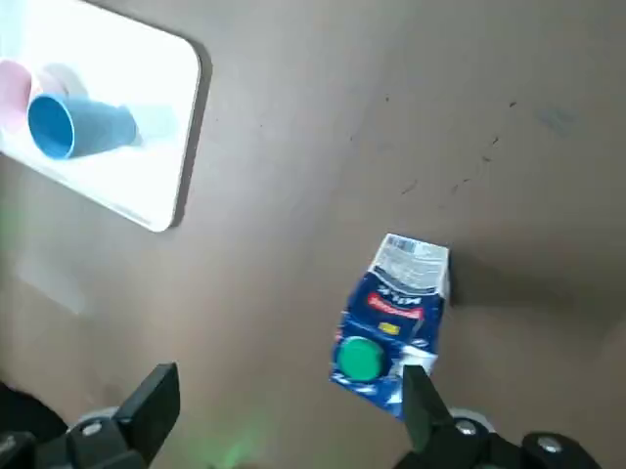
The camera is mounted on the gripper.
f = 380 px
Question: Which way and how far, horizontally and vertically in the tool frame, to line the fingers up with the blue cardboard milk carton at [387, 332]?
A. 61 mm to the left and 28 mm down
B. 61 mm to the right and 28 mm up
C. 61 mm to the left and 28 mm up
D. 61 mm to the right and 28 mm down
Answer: D

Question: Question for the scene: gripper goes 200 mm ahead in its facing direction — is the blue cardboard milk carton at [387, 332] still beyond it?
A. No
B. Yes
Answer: A

